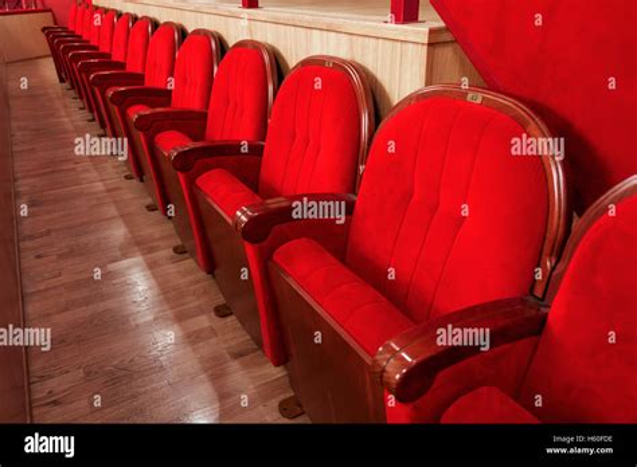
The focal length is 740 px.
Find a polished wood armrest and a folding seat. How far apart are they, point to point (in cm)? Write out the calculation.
Polished wood armrest: at (433, 357), depth ≈ 156.1 cm
Folding seat: at (414, 244), depth ≈ 202.6 cm
Gap across the image ≈ 23.2 cm
Depth gap = 202.6 − 156.1 = 46.5 cm
Distance = √(gap across the image² + depth gap²) = √(23.2² + 46.5²) = 52.0 cm
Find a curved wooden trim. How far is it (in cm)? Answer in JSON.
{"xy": [548, 165], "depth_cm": 171.3}
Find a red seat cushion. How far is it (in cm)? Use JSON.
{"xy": [342, 294], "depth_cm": 186.9}
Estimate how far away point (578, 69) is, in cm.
185.6
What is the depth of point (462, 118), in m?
1.907
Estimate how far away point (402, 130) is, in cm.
208.1
